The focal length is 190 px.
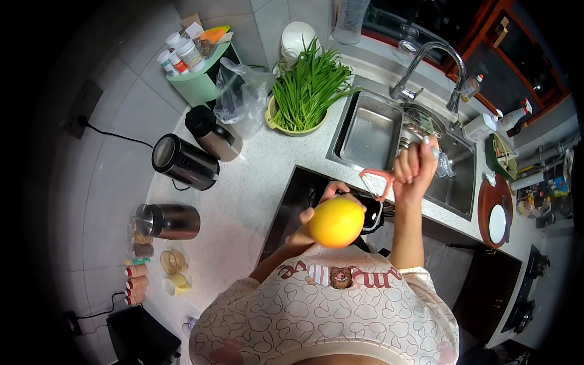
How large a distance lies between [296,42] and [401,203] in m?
0.794

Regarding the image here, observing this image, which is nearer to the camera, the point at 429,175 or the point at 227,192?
the point at 429,175

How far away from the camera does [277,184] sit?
0.675 m

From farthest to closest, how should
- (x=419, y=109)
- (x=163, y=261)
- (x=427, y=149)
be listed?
1. (x=419, y=109)
2. (x=163, y=261)
3. (x=427, y=149)

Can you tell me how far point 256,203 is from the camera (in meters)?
0.668

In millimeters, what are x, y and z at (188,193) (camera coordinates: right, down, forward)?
(-476, 22, 691)

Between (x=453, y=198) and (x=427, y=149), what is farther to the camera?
(x=453, y=198)

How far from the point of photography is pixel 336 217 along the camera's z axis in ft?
0.876

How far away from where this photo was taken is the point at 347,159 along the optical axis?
688mm

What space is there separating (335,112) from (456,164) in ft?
2.617

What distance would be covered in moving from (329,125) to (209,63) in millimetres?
509

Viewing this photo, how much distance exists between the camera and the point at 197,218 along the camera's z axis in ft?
2.130

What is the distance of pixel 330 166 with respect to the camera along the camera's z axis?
2.240ft

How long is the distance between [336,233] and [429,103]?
0.884 metres

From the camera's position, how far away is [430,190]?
2.960ft

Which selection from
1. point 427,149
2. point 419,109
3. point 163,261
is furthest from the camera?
point 419,109

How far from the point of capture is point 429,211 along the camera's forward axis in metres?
0.636

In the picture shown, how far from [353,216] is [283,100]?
0.540 meters

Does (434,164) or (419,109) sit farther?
(419,109)

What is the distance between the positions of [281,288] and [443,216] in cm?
74.5

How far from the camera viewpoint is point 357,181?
0.673m

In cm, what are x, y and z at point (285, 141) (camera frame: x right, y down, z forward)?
(-6.0, -18.1, 70.8)

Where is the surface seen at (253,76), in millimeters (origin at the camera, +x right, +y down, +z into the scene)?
(-142, -335, 476)
